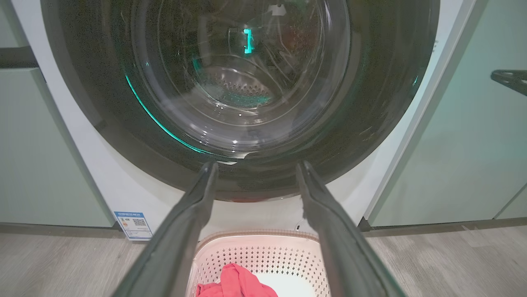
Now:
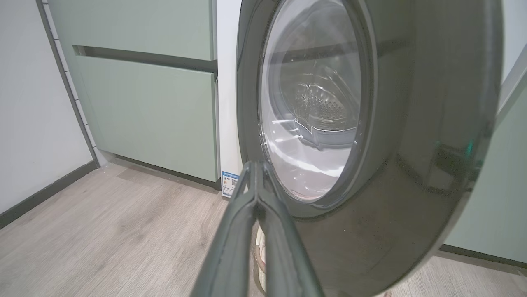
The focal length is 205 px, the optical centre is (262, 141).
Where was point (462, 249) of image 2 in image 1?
[415, 224]
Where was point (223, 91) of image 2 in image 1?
[61, 96]
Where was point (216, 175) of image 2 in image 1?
[110, 218]
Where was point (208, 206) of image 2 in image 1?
[111, 262]
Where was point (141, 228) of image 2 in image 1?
out of view
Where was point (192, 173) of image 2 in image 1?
[73, 224]
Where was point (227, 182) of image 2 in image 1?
[128, 224]
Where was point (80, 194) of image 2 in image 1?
out of view
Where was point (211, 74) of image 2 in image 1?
[31, 70]
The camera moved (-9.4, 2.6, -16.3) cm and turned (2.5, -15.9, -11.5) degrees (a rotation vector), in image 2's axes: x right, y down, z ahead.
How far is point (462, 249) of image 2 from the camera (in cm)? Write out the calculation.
Same point in image 1: (415, 224)
Lens distortion: too large to triangulate
Depth ~ 58.1 cm
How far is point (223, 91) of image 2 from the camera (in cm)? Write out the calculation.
Same point in image 1: (61, 96)
Lens distortion: too large to triangulate
Depth ~ 54.2 cm
